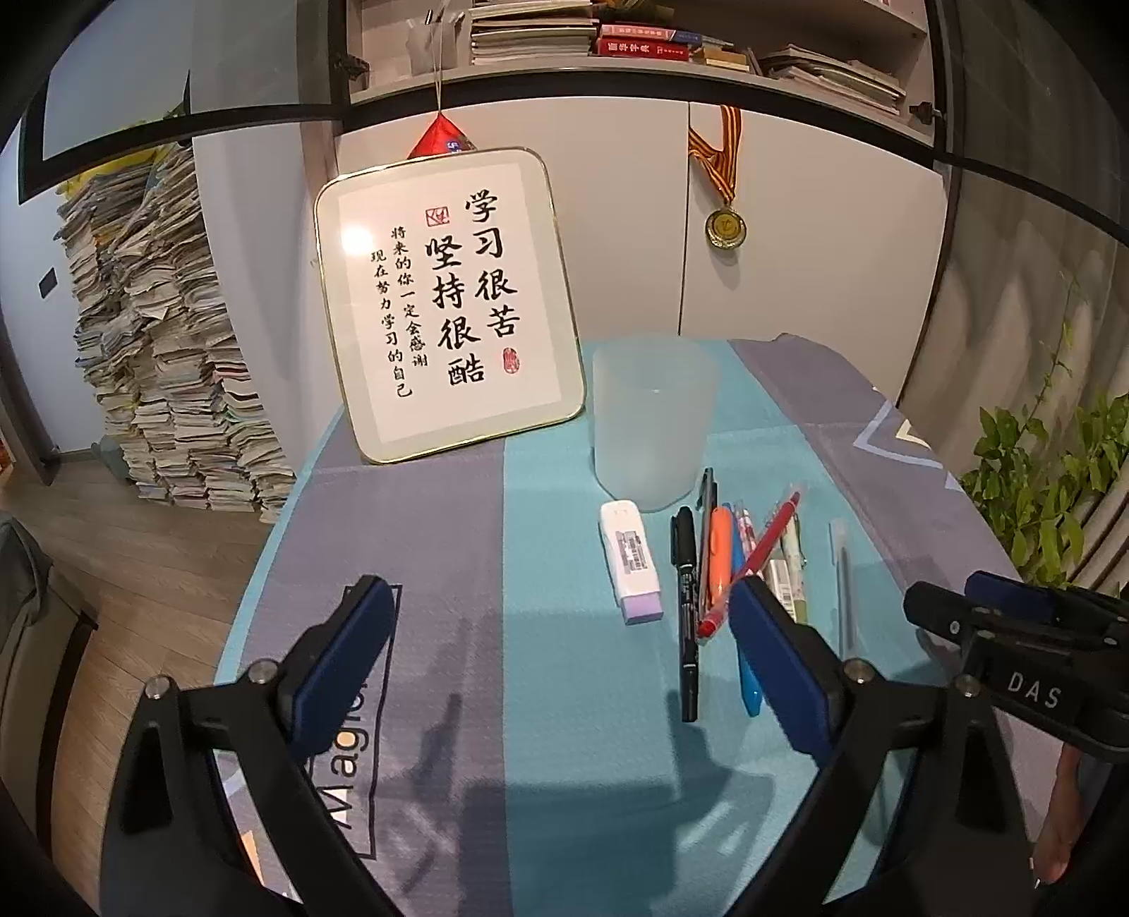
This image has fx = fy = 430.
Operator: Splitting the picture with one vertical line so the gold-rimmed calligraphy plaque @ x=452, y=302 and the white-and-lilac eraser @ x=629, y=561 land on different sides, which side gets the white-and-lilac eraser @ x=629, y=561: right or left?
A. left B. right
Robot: B
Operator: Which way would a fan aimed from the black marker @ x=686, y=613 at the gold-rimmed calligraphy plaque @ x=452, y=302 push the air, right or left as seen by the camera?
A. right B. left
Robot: B
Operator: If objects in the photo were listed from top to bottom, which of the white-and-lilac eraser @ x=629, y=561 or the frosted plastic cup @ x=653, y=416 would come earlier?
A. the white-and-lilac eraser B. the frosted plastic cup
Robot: B
